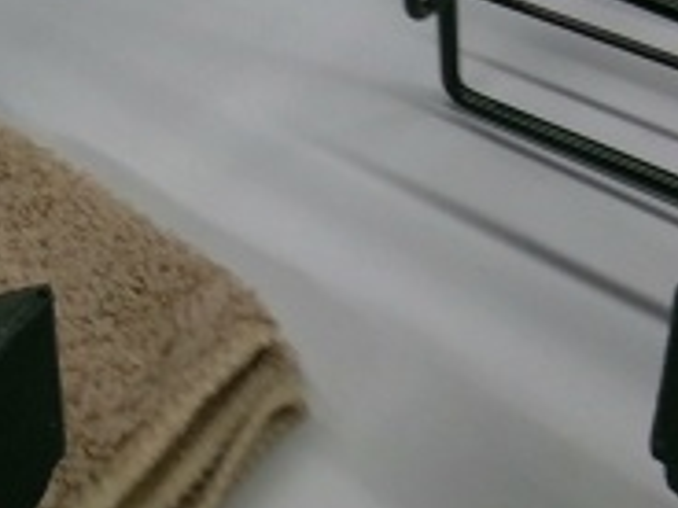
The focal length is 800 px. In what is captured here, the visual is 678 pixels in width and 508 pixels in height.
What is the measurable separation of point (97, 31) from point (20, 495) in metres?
0.159

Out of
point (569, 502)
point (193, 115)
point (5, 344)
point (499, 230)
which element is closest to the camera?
point (5, 344)

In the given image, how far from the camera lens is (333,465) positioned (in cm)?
14.1

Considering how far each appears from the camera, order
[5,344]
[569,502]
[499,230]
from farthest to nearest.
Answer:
[499,230] → [569,502] → [5,344]

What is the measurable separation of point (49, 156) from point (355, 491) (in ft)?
0.308

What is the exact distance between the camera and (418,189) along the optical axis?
6.71 inches

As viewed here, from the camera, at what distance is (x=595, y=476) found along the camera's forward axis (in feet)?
0.444

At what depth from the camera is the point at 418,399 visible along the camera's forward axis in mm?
146

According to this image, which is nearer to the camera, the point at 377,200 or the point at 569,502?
the point at 569,502

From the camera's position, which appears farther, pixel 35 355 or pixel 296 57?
pixel 296 57

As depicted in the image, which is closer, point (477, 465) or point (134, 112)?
point (477, 465)

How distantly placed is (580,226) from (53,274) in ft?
0.338

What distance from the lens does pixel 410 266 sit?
0.528 ft

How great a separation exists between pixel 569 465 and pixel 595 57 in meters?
0.094

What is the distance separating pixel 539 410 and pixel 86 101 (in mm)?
131

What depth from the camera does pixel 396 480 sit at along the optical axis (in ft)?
0.455

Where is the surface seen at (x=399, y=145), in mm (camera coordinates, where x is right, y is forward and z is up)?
(13, 177, 24)

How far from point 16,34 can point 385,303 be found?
0.133 metres

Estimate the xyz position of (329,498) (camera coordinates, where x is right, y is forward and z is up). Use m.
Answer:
(-0.002, 0.138, -0.043)

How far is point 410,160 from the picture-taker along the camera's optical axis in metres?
0.175

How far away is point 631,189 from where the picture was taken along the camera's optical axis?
0.539ft

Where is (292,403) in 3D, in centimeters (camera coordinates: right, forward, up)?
(-0.8, 14.1, -2.6)

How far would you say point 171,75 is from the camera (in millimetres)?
198
